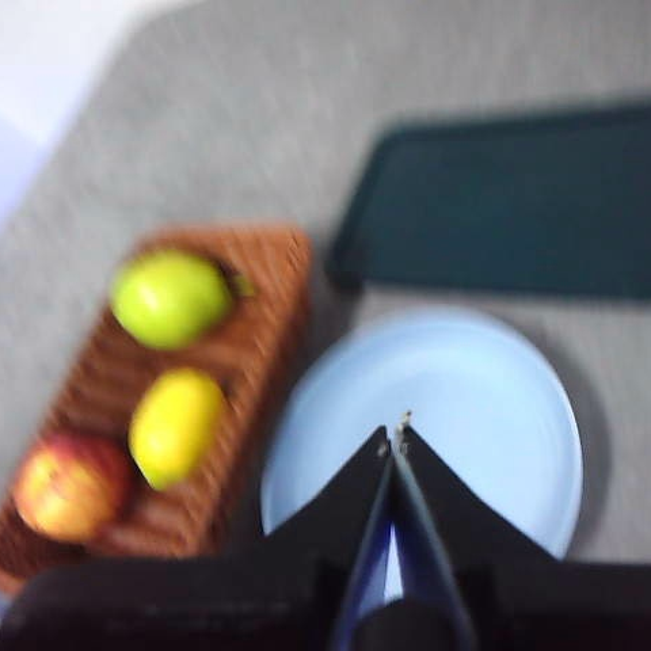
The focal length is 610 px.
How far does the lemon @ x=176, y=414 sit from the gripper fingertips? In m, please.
The gap is 0.322m.
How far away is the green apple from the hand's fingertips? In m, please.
That's about 0.372m.
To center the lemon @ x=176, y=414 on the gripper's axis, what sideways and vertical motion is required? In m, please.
You'd move 0.145m left and 0.132m down.
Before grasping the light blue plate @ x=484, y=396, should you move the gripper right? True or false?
true
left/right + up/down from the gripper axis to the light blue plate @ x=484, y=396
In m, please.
Move 0.055m right and 0.106m down.
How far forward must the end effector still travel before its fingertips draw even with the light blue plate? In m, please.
0.230m along the approach axis.
